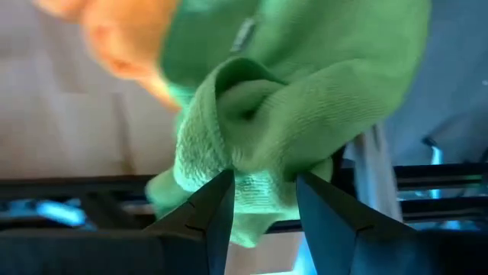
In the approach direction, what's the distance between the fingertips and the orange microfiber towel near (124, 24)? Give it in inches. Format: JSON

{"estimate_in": 2.0}

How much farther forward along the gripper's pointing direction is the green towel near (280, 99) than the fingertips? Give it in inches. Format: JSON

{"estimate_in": 1.1}

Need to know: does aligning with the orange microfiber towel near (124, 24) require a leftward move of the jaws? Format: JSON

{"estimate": true}

